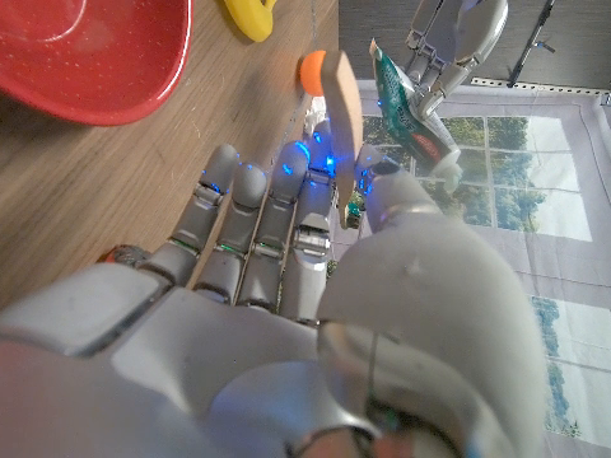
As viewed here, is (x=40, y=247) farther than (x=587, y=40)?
No

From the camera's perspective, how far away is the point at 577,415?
490 millimetres

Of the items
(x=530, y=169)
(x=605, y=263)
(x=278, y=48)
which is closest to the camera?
(x=278, y=48)

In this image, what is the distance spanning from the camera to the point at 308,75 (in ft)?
1.825

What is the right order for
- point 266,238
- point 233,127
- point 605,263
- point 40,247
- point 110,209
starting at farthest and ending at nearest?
point 605,263, point 233,127, point 110,209, point 40,247, point 266,238

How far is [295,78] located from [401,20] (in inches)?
61.61

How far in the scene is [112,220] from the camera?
0.232 meters

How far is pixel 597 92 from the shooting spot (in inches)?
69.14

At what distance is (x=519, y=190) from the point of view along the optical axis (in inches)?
28.96

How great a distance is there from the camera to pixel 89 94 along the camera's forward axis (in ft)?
0.558

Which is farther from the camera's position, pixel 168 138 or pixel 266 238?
pixel 168 138

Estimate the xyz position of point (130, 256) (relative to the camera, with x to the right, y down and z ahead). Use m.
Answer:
(-0.139, 0.020, 0.224)

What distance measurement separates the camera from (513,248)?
2.154 feet

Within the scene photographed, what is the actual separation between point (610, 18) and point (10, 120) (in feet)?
7.791

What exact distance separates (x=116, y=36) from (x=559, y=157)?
99.1 centimetres

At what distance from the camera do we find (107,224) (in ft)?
0.749

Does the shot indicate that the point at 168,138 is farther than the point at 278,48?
No

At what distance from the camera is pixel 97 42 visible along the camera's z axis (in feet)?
0.624

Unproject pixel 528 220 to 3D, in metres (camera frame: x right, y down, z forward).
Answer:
(0.534, -0.017, 0.687)

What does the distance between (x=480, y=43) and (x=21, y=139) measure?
0.392 metres

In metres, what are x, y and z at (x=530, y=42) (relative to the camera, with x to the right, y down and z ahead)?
(1.276, -0.976, 1.664)

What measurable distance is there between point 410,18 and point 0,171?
6.758 ft

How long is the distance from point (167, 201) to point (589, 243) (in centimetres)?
85.1
